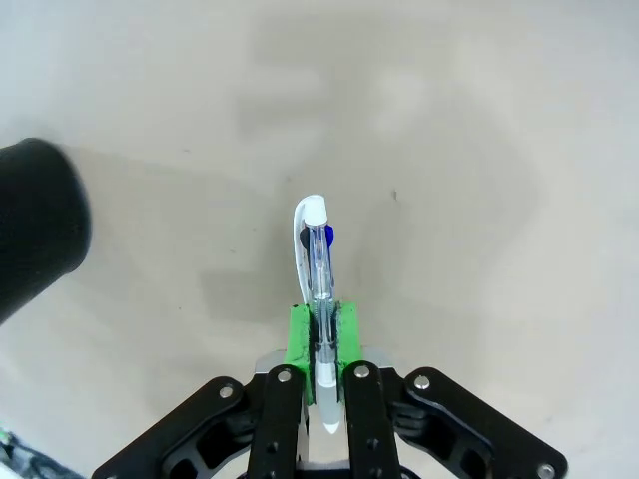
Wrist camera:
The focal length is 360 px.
- Tell me how far it is between the spot at pixel column 355, row 172 and the spot at pixel column 329, row 296. (in cm) Return JSON.
- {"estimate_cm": 5.0}
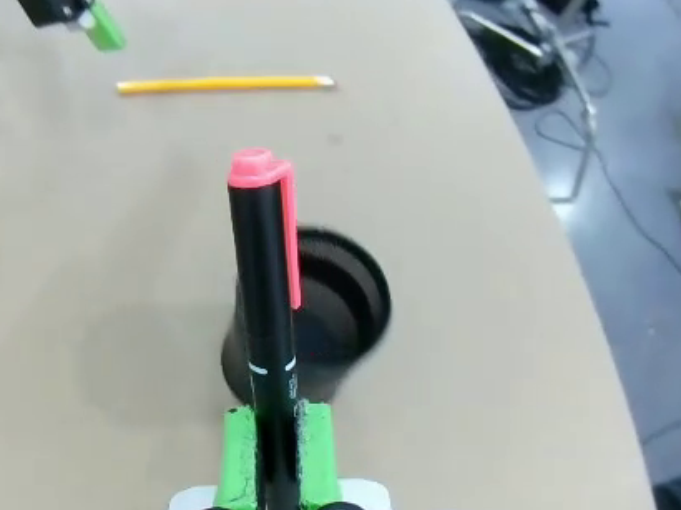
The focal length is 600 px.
- Tell me how far it is between the spot at pixel column 625, row 142 and the slim black pink-capped pen @ column 268, row 283. (in cm) Return JSON.
- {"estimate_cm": 222.3}
